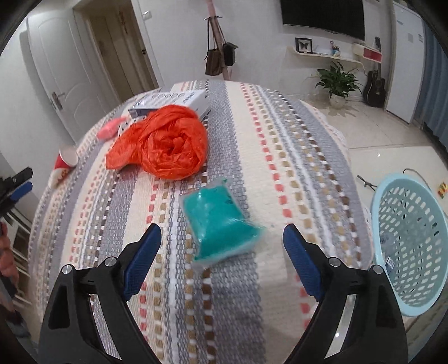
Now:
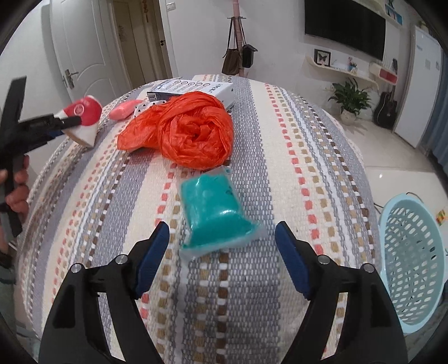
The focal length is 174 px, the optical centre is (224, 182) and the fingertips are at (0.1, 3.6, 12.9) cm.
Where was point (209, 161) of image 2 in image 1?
[184, 171]
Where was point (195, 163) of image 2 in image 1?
[173, 175]
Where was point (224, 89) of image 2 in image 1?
[197, 98]
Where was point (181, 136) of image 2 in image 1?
[157, 152]
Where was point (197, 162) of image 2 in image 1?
[174, 173]
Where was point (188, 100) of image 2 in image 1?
[162, 115]
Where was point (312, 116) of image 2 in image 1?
[287, 109]
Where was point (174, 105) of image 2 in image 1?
[150, 122]
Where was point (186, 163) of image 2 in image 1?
[164, 175]
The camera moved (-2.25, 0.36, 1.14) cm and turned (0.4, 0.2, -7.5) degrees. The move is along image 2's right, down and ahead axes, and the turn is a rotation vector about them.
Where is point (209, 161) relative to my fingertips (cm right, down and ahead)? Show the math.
In image 1: (184, 171)
Lens distortion: small
Corrected for the turn = (184, 171) rotated by (-0.4, -0.2, 7.5) degrees = (185, 167)
Parallax in x = 185 - 209 = -24 px
Pixels from centre = 185 - 224 = -39 px
Depth = (focal length · move right - pixels from centre · move ahead) / parallax = (174 · (-2.25) - (-39) · 1.14) / (-24) = (-391.5 - (-44.46)) / (-24) = -347.04 / (-24) = 14.5 cm
Right of the camera = (x - centre x) · depth / focal length = (209 - 224) · 14.5 / 174 = -1.2 cm
Down from the camera = (y - centre y) · depth / focal length = (161 - 182) · 14.5 / 174 = -1.8 cm
From the fingertips = (right, down, depth) - fingertips = (-1.2, -1.8, 14.5) - (0.1, 3.6, 12.9) = (-1.3, -5.4, 1.6) cm
Between the fingers? no
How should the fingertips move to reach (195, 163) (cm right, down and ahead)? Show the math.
In image 1: (173, 175)
Lens distortion: too large to triangulate
Estimated depth ≈ 14.3 cm
Right of the camera = (x - centre x) · depth / focal length = (195 - 224) · 14.3 / 174 = -2.4 cm
Down from the camera = (y - centre y) · depth / focal length = (163 - 182) · 14.3 / 174 = -1.6 cm
From the fingertips = (right, down, depth) - fingertips = (-2.4, -1.6, 14.3) - (0.1, 3.6, 12.9) = (-2.5, -5.2, 1.4) cm
Between the fingers? no
